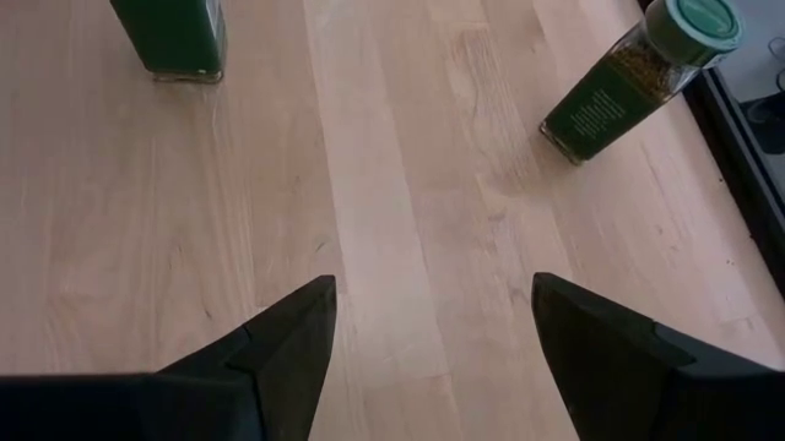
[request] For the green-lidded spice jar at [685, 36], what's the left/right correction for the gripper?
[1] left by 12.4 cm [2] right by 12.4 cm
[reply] [2]
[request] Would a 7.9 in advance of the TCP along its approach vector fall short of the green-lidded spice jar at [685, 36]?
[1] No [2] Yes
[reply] [1]
